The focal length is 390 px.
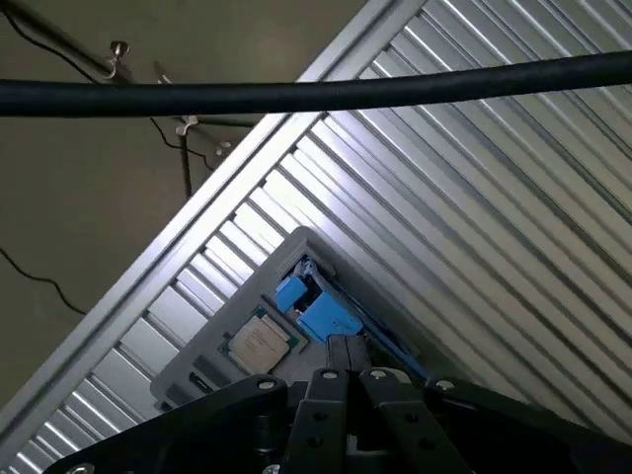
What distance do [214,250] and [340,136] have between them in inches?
5.94

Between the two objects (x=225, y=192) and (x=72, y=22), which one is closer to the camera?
(x=225, y=192)

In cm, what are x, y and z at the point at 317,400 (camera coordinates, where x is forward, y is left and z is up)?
(9.4, 0.0, -3.8)

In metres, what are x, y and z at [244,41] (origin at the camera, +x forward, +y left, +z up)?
(1.206, 0.223, 0.623)

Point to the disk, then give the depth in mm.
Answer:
(316, 307), 187 mm

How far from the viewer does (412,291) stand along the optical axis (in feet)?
1.149

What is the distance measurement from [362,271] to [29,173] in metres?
1.290

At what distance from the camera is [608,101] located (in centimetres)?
33.8

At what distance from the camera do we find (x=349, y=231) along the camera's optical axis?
34.7cm

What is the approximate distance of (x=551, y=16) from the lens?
337mm

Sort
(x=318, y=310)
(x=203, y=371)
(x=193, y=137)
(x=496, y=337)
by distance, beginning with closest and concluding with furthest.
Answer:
1. (x=318, y=310)
2. (x=203, y=371)
3. (x=496, y=337)
4. (x=193, y=137)

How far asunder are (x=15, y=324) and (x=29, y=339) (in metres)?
0.064

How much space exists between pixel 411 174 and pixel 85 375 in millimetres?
350

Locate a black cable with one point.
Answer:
(316, 90)

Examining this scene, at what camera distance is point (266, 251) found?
0.349m

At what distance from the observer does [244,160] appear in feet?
1.131

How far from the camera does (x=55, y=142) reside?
1.197m

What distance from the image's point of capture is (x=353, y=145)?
345mm
